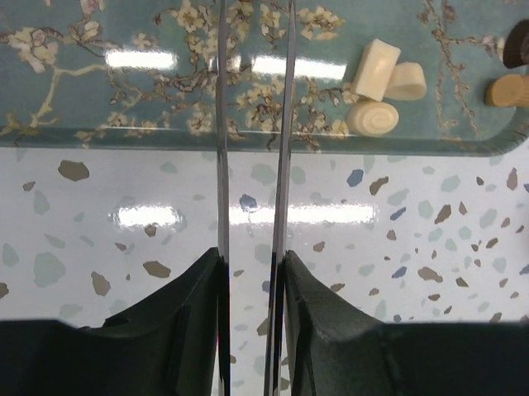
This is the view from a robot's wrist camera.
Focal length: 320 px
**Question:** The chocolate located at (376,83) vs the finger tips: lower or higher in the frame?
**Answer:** Higher.

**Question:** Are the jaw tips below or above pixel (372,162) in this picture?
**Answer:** Below.

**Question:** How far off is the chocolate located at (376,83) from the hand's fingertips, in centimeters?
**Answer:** Around 15.0 cm.

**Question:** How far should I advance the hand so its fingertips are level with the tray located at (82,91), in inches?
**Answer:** Around 4.1 in.

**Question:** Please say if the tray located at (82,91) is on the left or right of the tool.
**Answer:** Left.

